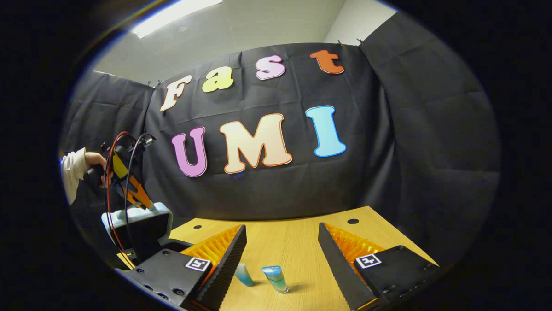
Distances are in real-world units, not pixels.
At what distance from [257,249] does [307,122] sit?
2.421ft

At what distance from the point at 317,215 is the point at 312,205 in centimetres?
7.5

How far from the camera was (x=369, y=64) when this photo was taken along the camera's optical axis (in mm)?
758

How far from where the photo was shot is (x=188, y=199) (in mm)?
826

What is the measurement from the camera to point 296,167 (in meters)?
0.731

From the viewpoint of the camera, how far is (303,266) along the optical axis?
1.126 feet

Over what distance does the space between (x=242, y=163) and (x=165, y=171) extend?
64.6 cm

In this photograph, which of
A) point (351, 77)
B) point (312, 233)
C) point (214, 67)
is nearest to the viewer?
point (312, 233)

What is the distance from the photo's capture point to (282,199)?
28.98 inches

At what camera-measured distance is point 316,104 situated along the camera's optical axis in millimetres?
789

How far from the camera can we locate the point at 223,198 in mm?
784

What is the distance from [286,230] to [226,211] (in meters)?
0.385

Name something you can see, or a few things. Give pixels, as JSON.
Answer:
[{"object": "raised shell", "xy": [141, 222]}]

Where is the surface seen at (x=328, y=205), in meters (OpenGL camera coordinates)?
(0.275, -0.294, -0.705)

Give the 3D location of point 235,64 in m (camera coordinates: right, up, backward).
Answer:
(-0.310, 0.788, -0.905)

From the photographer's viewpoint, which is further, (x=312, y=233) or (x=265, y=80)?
(x=265, y=80)

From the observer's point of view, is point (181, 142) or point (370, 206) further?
point (181, 142)

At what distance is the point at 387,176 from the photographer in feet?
2.242
